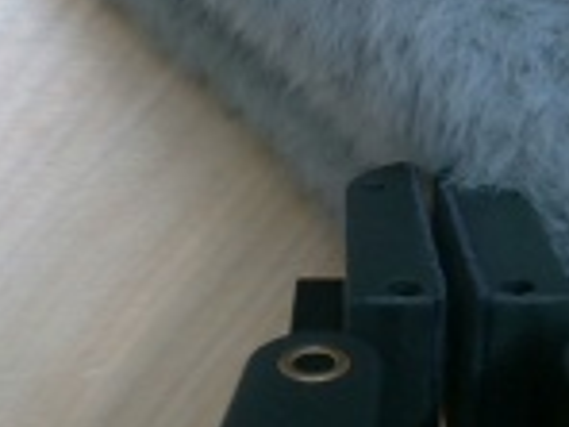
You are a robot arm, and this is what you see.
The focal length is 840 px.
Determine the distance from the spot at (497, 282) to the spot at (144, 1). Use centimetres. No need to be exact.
9 centimetres
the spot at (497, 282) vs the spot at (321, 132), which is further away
The spot at (321, 132)
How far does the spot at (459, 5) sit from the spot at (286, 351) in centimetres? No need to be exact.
6 centimetres
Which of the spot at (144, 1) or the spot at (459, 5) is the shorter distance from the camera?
The spot at (459, 5)
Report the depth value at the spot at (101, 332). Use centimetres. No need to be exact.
13 centimetres
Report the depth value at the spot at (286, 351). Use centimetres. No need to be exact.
8 centimetres
